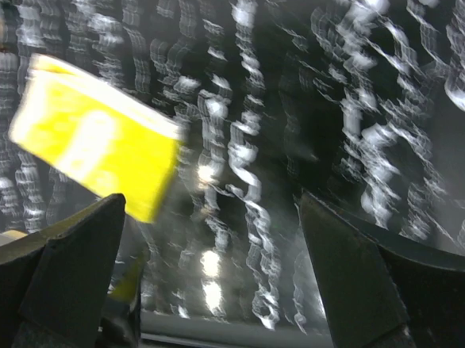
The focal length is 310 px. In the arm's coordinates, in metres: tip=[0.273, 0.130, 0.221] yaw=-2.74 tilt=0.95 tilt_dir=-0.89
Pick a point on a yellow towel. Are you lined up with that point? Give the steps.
Yellow towel: pixel (96, 146)
Where the gripper would land if it went straight down: (280, 182)
Gap right in the picture ≈ -0.230 m
Gap up in the picture ≈ 0.047 m
Picture right, in the arm's axes = (cos(yaw), sin(yaw)) = (cos(-2.74), sin(-2.74)) = (-0.920, -0.391)
Picture up, in the arm's axes = (-sin(yaw), cos(yaw)) = (0.391, -0.920)
Move = gap right * picture right + gap up * picture up = -0.230 * (-0.920, -0.391) + 0.047 * (0.391, -0.920) = (0.230, 0.047) m
New position = tip + move = (0.273, 0.130) + (0.230, 0.047) = (0.503, 0.177) m
Length of the move = sqrt(0.230^2 + 0.047^2) = 0.235 m
Lined up (within 0.02 m)? 0.235 >= 0.02, so no
